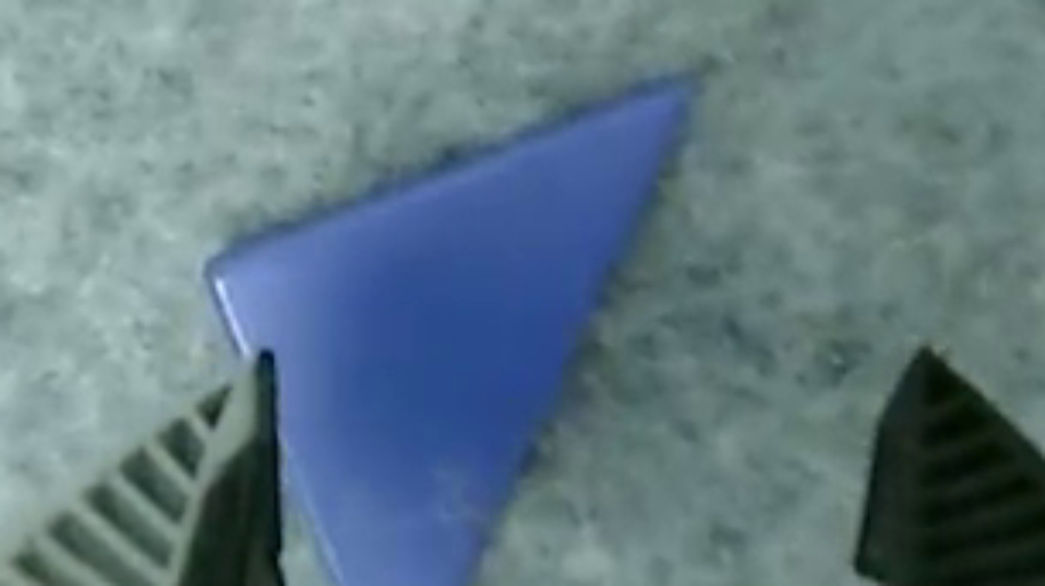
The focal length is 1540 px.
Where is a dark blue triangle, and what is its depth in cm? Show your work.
Location: (453, 286)
Opposite edges: (224, 252), (553, 405)
Apparent span = sqrt((553 - 224)^2 + (405 - 252)^2) = 363 px
Real span ≈ 3.4 cm
Depth = focal length * real span / apparent span = 1540 * 3.4 / 363 = 14.4 cm
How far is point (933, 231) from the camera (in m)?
0.153
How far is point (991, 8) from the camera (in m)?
0.151
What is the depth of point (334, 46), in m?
0.148
